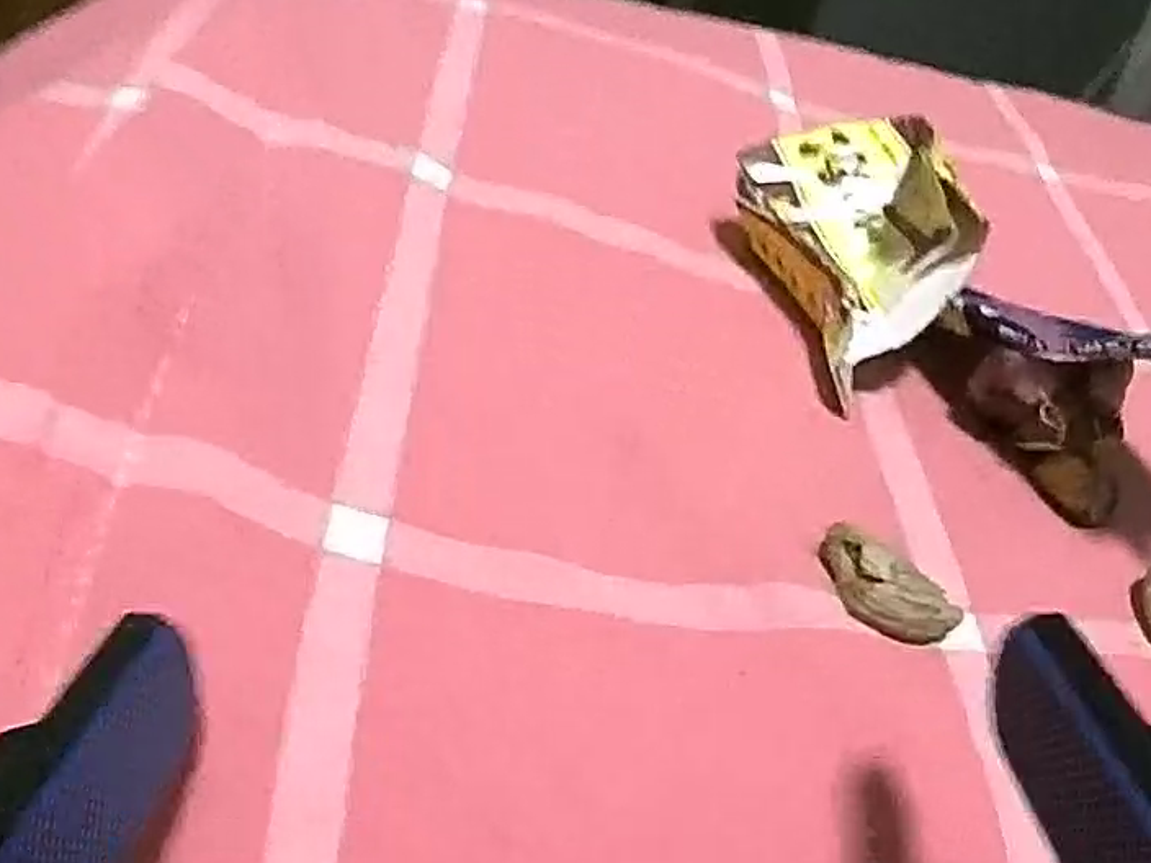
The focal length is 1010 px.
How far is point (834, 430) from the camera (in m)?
0.205
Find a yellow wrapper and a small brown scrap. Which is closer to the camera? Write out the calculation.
Yellow wrapper: pixel (855, 211), depth ≈ 23.2 cm
Small brown scrap: pixel (883, 587), depth ≈ 16.3 cm
Compare the depths: 16.3 < 23.2
Closer to the camera: small brown scrap
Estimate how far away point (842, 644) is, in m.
0.159
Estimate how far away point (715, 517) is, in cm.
17.6
